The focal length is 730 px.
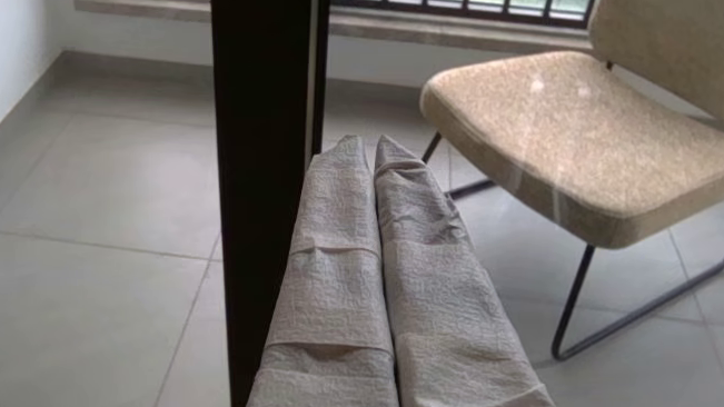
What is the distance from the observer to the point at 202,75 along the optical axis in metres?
2.27

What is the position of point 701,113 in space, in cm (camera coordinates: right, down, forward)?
(78.2, -20.4, 174.4)

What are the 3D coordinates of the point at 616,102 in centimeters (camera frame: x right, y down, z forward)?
(57.3, -22.4, 169.3)

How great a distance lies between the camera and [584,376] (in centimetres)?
153.6

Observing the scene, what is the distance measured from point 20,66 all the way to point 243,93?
1651 millimetres

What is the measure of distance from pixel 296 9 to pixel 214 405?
1022 millimetres

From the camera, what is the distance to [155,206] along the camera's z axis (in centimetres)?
182.7

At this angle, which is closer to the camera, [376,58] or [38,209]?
[38,209]

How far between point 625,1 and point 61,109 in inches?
60.98

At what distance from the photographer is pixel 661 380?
1546 mm

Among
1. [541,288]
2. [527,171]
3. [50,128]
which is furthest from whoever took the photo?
[50,128]

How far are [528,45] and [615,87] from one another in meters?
0.45

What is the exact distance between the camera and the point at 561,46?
6.996ft

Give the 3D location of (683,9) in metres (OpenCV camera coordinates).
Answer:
(0.708, -0.427, 1.667)

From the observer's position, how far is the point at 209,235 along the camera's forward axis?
176.0 centimetres

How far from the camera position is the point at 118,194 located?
1851 millimetres

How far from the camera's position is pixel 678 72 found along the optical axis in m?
1.70

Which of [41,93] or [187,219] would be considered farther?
[41,93]

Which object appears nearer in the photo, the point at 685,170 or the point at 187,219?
the point at 685,170

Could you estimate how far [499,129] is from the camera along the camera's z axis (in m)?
1.54

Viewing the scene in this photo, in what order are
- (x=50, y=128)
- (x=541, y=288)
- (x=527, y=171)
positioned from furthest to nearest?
(x=50, y=128) > (x=541, y=288) > (x=527, y=171)

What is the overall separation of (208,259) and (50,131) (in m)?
0.69

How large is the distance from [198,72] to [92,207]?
25.64 inches
